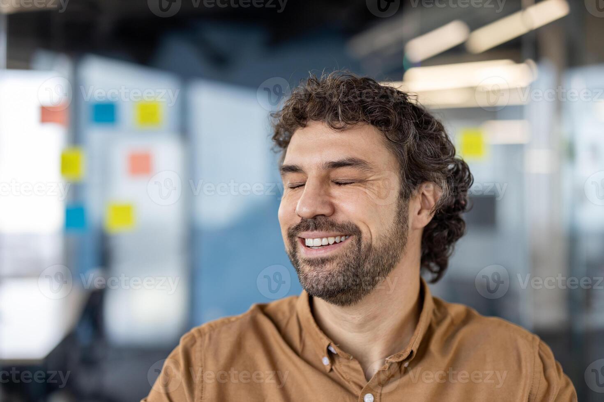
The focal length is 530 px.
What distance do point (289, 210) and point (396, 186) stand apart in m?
0.34

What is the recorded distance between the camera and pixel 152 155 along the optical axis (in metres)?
2.94

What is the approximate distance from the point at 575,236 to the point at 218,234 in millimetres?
1909

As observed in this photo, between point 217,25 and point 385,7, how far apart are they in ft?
3.04

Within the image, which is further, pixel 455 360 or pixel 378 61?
pixel 378 61

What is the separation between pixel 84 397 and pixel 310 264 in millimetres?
2047

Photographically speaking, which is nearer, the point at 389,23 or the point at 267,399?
the point at 267,399

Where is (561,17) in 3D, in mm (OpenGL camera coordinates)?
(1359, 965, -2785)

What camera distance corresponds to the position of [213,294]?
2.93 meters

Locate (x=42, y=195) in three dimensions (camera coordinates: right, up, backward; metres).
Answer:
(-1.44, 0.03, -2.94)

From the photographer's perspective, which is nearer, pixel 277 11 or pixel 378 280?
pixel 378 280

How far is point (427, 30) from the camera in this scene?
9.34 ft

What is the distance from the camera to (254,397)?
1.46 meters

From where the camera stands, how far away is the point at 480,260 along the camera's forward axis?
2.81 meters

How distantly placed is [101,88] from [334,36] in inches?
52.0

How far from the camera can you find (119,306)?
2930mm

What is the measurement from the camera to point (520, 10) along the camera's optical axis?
2.80 metres

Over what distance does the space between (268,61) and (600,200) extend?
6.26 feet

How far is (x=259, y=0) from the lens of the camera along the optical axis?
9.57 ft

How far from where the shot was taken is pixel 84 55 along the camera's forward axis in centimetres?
296

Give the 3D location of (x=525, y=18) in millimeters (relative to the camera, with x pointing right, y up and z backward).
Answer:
(1178, 964, -2795)
